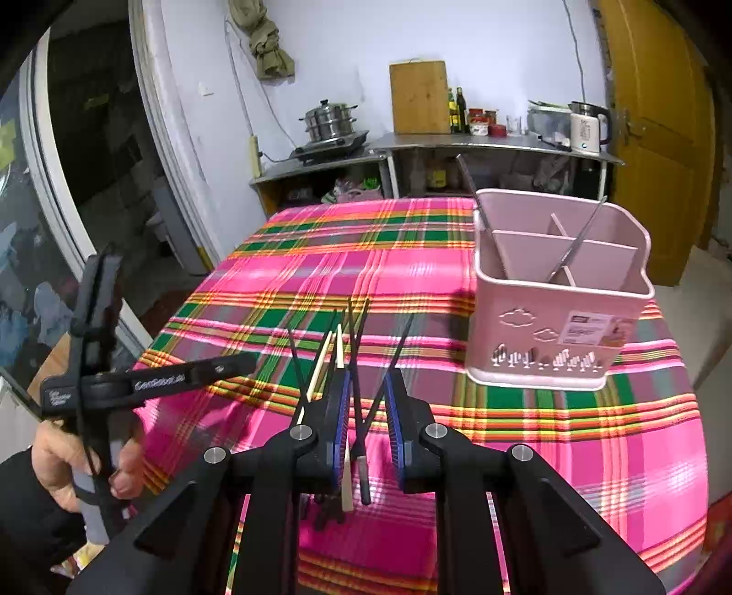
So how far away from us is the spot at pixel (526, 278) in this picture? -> 199 mm
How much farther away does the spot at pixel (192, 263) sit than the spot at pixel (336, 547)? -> 1704 mm
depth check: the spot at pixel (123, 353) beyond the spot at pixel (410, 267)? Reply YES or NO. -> YES
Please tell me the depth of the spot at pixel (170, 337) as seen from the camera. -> 372 mm
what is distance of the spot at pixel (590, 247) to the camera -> 161 mm
